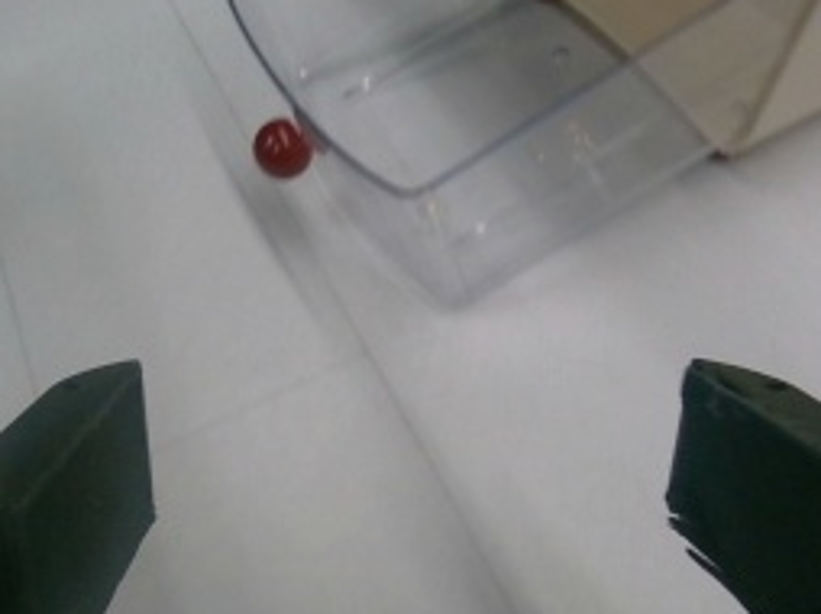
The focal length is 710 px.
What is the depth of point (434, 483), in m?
0.180
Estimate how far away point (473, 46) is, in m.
0.253
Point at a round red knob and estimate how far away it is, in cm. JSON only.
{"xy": [282, 150], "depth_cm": 19.9}
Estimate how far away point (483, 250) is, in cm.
18.3
